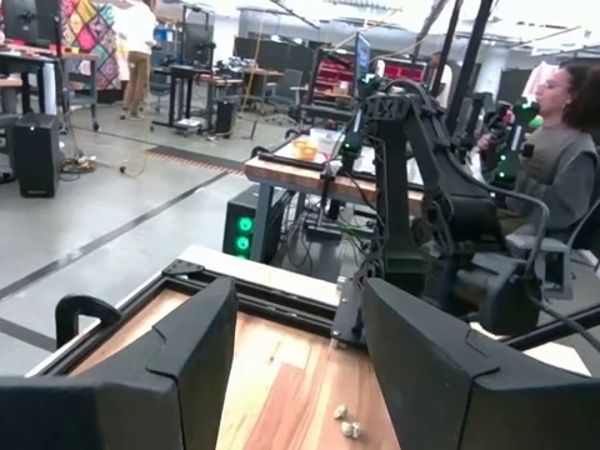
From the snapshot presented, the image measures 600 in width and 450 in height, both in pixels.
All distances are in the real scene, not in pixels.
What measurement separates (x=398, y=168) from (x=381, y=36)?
4.928 metres

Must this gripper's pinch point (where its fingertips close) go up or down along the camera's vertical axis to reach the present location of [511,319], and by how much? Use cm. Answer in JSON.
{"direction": "down", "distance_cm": 7.2}

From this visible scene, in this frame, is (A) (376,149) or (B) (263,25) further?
(B) (263,25)

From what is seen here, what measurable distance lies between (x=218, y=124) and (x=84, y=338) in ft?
17.870

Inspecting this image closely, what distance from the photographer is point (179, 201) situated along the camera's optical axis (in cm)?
346.9

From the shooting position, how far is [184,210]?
10.834 feet

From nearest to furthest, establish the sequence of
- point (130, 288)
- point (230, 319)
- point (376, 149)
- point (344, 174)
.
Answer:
point (230, 319) < point (376, 149) < point (344, 174) < point (130, 288)

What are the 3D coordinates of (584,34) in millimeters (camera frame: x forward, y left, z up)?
(4363, -2898, 1950)

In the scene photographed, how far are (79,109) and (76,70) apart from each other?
2.921 feet

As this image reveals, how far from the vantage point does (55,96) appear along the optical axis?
371.3cm

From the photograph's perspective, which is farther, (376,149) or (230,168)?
(230,168)

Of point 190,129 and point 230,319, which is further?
point 190,129

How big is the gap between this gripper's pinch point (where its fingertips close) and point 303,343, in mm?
553

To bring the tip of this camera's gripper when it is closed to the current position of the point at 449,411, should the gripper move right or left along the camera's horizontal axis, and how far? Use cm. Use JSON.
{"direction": "right", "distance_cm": 2.3}

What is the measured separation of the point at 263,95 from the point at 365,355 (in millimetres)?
5431

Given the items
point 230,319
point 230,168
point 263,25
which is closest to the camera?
point 230,319

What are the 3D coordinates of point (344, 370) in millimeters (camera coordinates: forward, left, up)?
(596, -64, -213)

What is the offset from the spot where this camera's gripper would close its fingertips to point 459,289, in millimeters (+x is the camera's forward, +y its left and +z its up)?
(343, -171, -50)

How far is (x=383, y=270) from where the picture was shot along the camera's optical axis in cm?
59.2

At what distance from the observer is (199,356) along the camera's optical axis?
0.215 feet

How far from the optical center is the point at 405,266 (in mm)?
596

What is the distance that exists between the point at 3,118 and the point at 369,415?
146.27 inches

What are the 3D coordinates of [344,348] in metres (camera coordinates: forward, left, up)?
(0.646, -0.069, -0.195)

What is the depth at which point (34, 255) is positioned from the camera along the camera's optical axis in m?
2.277

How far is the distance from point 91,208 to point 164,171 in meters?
1.224

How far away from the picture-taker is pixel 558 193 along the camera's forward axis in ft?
5.586

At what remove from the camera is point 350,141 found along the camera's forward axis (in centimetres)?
180.9
